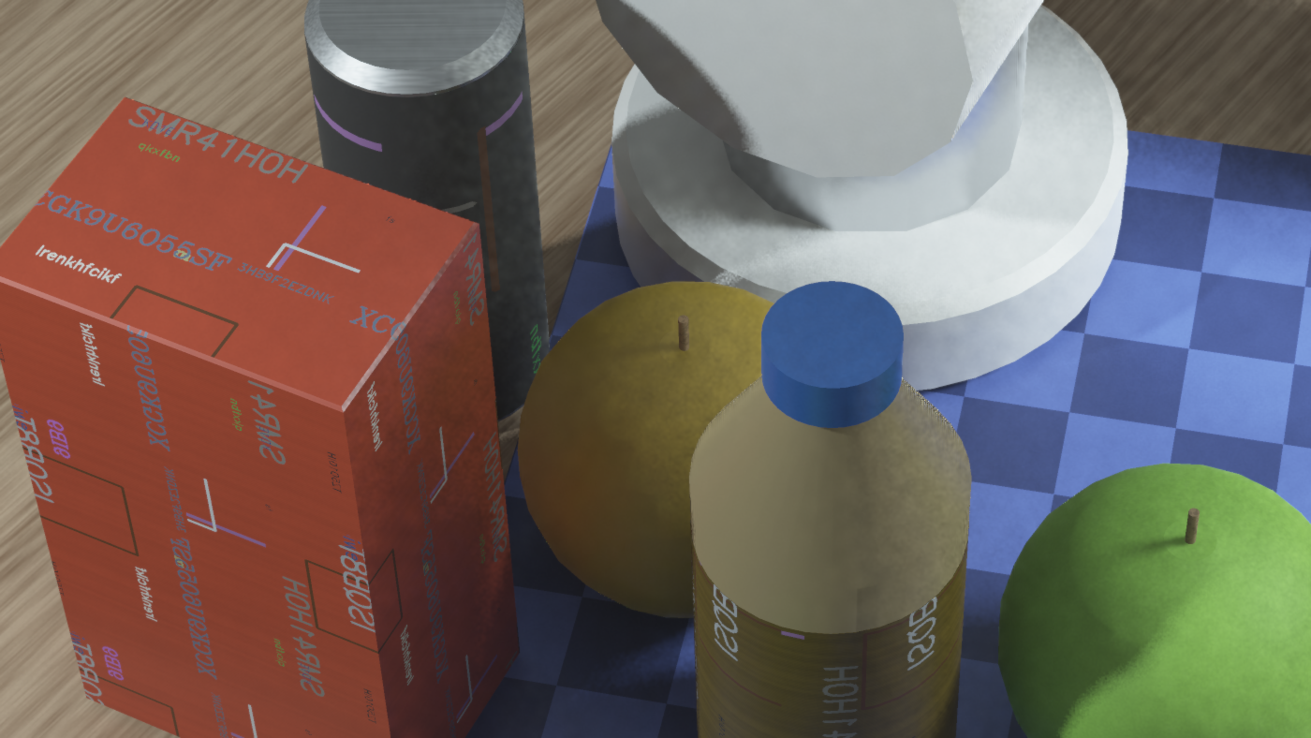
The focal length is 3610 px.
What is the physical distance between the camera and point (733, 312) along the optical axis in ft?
2.88

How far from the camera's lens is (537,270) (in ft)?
3.04

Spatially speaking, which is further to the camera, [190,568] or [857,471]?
[190,568]

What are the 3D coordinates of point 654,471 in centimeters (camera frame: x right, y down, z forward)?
(0.0, 2.4, 85.6)

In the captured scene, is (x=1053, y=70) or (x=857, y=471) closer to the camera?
(x=857, y=471)

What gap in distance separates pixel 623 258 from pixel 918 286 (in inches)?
3.77

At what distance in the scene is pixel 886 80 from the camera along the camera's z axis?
2.852ft

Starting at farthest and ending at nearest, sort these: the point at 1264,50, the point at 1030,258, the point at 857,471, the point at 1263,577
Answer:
the point at 1264,50 → the point at 1030,258 → the point at 1263,577 → the point at 857,471

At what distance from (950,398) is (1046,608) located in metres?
0.13

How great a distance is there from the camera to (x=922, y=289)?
93.4 centimetres

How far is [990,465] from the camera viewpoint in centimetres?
94.0

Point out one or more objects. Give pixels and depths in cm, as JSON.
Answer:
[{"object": "bottle", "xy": [829, 537], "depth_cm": 77.3}]

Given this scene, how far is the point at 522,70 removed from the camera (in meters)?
0.87

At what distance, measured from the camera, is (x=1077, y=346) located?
0.97 meters

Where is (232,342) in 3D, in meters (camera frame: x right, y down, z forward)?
(-0.089, -0.006, 0.763)

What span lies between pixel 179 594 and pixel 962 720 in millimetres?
196

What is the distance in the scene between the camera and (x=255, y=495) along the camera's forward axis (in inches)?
31.13
